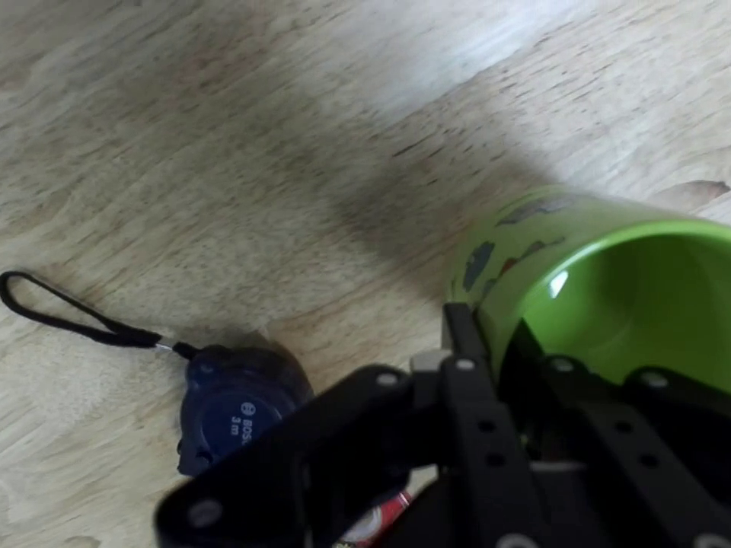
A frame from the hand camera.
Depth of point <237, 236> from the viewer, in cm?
26.7cm
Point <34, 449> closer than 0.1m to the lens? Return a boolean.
False
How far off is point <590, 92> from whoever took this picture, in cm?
24.3cm
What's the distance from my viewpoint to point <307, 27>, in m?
0.242m
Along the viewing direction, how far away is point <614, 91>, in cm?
24.2cm
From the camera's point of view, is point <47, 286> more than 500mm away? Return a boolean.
False
